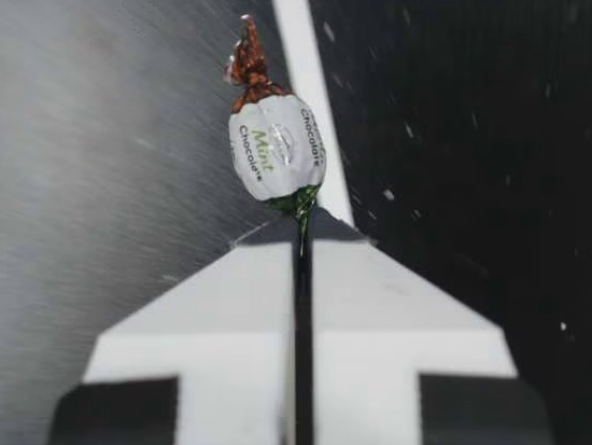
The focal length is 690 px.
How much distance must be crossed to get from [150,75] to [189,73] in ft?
0.052

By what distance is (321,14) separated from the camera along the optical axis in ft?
0.852

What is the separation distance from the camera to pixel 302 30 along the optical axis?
26.2 cm

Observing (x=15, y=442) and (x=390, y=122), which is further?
(x=15, y=442)

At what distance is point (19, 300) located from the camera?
0.288 metres

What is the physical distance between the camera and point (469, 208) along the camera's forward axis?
26.4 centimetres

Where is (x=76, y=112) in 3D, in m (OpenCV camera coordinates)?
(-0.087, -0.044, 0.274)

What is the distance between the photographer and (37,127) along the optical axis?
27.8cm

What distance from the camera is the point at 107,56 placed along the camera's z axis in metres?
0.270

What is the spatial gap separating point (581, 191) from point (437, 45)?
0.077 meters

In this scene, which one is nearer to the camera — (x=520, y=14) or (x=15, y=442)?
(x=520, y=14)

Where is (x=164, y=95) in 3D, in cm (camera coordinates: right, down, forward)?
(-5.1, -5.0, 26.9)

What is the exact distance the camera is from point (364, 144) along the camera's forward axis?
0.872ft

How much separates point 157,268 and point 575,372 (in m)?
0.171

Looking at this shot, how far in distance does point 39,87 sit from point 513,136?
0.187 m

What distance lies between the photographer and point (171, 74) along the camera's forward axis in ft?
0.878

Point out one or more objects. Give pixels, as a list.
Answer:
- candy (278,148)
